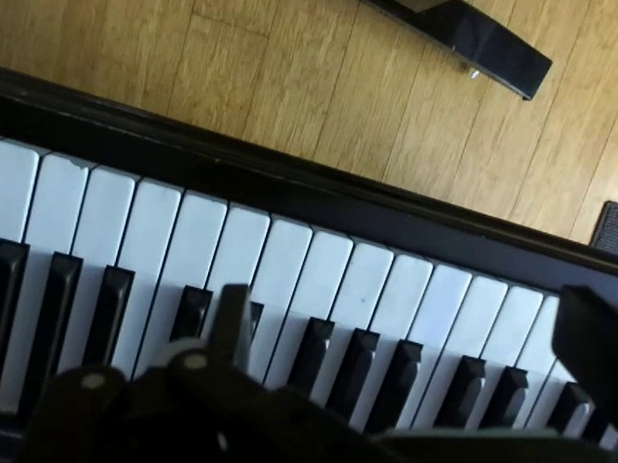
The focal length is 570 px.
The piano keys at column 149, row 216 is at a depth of 11.4 in.
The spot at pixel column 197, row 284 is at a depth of 11.8 in.
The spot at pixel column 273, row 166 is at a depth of 12.8 in.
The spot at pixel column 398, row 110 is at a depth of 40.9 in.
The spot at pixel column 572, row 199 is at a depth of 44.5 in.
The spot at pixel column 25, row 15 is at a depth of 36.5 in.
